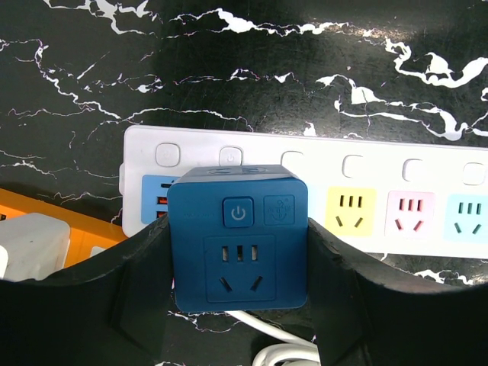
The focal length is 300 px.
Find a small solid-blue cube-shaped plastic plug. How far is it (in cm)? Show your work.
Position in the image: (238, 240)
Opposite edges: (171, 240), (306, 235)
Apparent size = √((306 − 171)² + (240 − 235)²) = 135 px
Real size ≈ 5.7 cm
Distance = focal length × real size / apparent size = 300 × 5.7 / 135 = 12.7 cm
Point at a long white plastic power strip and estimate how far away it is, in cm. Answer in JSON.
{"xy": [396, 164], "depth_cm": 20.1}
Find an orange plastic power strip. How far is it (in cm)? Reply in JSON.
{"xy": [46, 210], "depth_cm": 21.8}
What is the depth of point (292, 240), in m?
0.126
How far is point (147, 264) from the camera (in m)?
0.097
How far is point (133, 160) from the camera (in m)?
0.198
